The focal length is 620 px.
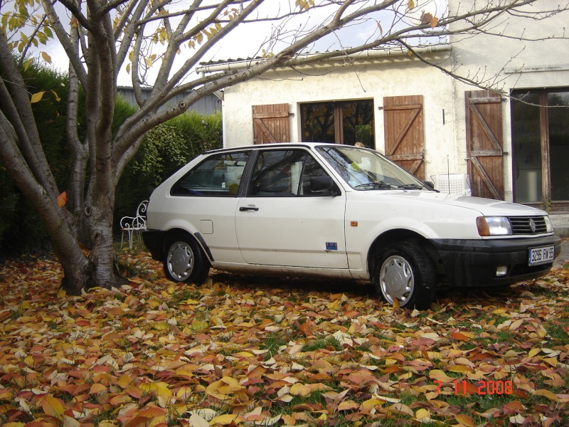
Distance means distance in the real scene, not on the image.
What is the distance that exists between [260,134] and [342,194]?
8.23 meters

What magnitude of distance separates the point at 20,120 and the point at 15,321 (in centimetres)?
222

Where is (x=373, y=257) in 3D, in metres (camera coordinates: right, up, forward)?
(0.81, -0.40, 5.64)

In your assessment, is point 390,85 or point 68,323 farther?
point 390,85

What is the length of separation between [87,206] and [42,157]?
70 centimetres

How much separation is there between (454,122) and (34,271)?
8586mm

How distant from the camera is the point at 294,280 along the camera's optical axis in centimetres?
741

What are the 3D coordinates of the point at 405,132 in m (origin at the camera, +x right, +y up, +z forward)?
(2.53, 1.71, 13.02)

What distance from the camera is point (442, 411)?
302cm

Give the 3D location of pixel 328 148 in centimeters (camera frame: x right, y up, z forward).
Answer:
(46, 67, 641)

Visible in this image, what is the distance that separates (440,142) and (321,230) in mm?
7776

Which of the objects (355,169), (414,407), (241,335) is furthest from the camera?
(355,169)

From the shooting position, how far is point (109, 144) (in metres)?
6.22

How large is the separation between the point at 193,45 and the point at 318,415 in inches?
250

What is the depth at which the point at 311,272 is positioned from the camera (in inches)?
237

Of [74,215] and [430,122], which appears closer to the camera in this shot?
[74,215]

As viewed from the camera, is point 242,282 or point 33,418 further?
point 242,282

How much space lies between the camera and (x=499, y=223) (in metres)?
5.17

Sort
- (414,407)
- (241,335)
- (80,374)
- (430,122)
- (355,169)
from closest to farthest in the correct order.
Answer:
(414,407)
(80,374)
(241,335)
(355,169)
(430,122)

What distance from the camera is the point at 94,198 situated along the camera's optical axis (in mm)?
6629

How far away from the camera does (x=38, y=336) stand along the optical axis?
4.89m

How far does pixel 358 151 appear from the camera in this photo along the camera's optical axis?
665cm

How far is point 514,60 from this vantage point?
1265cm
